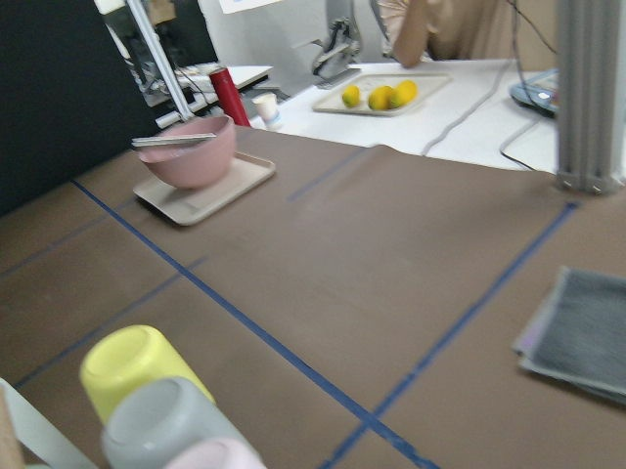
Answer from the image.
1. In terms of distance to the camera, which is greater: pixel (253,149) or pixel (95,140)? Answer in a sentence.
That would be pixel (95,140).
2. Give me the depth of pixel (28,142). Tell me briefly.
About 1.21 m from the camera.
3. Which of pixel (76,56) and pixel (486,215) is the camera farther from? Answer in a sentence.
It's pixel (76,56).
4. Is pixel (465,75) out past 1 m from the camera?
yes
